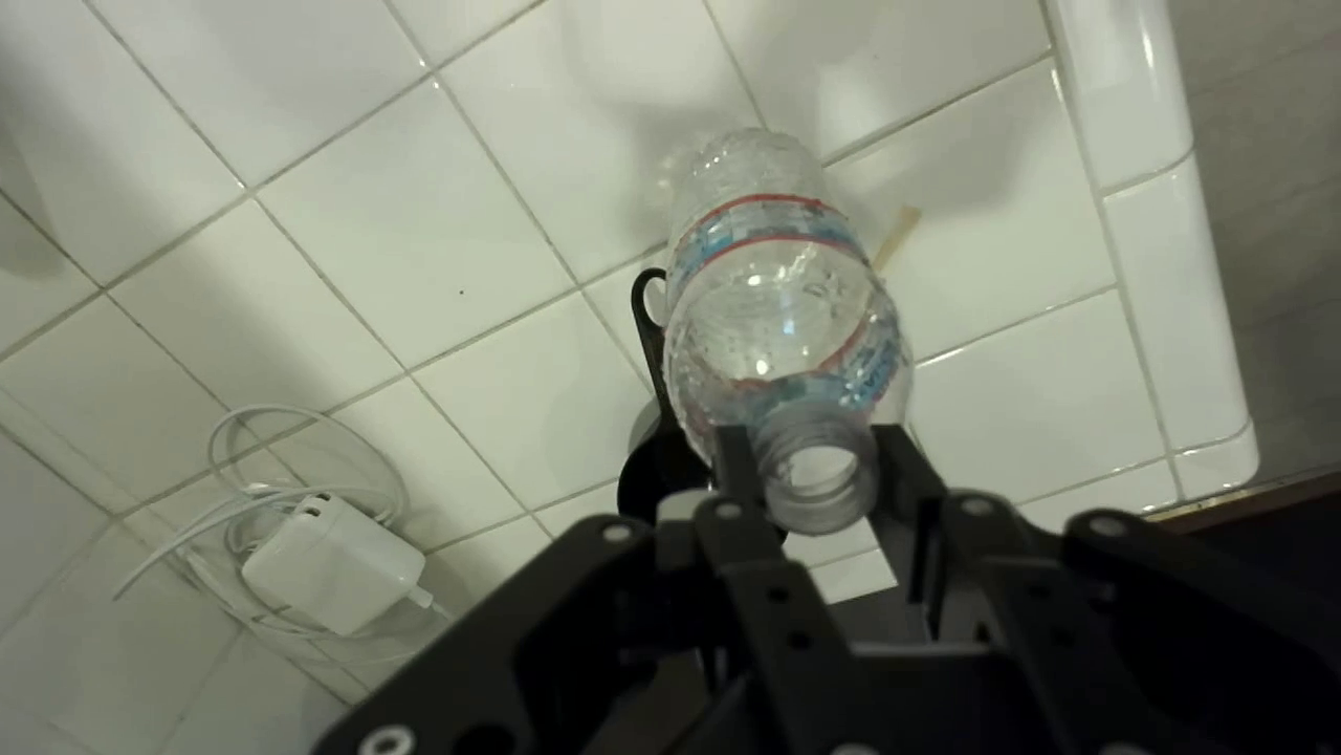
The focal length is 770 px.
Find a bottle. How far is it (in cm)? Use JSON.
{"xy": [784, 342], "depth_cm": 18.6}
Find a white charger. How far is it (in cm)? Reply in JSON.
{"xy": [332, 564], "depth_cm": 44.9}
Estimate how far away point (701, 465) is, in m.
0.406
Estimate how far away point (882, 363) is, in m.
0.186
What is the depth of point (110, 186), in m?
0.362
